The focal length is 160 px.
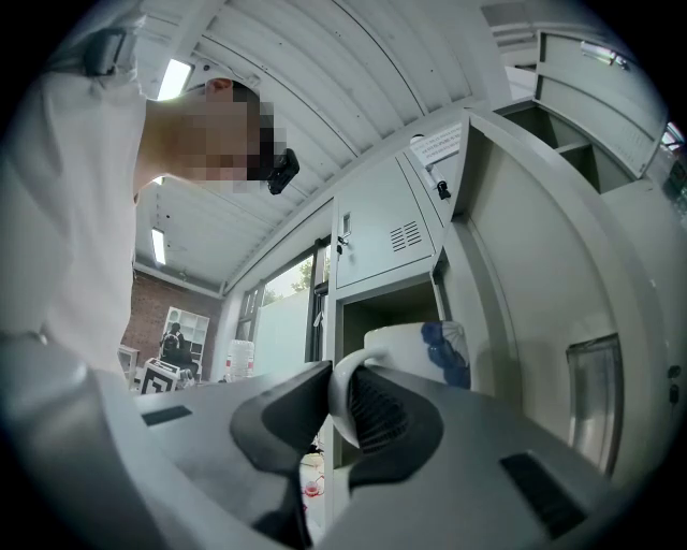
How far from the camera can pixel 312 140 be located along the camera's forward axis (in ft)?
3.954

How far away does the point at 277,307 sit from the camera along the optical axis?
223.3 cm

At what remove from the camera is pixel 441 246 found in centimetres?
19.9

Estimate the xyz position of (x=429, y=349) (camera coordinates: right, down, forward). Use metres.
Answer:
(0.057, 0.047, 0.095)

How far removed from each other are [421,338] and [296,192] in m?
1.988

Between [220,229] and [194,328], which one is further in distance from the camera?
[194,328]

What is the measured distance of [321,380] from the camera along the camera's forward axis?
89 millimetres

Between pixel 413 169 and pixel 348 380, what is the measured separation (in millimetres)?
523

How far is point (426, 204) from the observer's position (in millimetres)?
333

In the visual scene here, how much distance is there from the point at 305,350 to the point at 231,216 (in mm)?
1991

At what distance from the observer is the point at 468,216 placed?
137 mm

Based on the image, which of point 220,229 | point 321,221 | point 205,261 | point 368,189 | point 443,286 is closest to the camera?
point 443,286

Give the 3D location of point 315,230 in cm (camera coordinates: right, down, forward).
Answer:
(-33.6, -56.7, 185.3)

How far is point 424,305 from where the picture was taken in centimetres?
51.5

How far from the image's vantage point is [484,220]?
0.375 ft

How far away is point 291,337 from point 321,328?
0.563 meters

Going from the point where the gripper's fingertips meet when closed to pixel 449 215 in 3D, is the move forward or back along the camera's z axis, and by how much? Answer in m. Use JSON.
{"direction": "forward", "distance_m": 0.050}

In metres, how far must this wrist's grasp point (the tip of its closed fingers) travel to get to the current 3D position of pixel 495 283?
0.148

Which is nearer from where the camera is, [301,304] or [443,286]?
[443,286]

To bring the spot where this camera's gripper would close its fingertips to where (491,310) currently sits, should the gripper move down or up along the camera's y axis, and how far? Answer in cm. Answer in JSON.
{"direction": "up", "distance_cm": 2.6}

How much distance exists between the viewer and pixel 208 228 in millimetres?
2013

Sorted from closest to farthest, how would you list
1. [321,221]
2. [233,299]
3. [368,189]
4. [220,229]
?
[368,189] → [321,221] → [220,229] → [233,299]

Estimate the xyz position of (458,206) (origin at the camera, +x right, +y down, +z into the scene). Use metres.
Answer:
(0.118, -0.074, 0.138)

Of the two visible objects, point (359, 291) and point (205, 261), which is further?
point (205, 261)

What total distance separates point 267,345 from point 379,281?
7.450 ft

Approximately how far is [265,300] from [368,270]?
2689 mm

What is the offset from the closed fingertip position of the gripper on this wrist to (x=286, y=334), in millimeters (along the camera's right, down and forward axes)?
(-693, 631, 1757)
